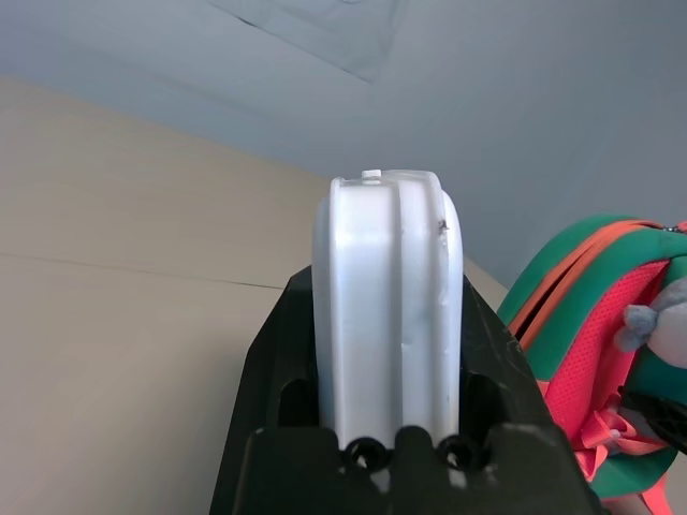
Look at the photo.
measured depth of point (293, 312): 92 millimetres
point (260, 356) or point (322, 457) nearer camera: point (322, 457)
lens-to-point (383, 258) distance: 72 millimetres
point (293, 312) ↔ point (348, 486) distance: 42 millimetres
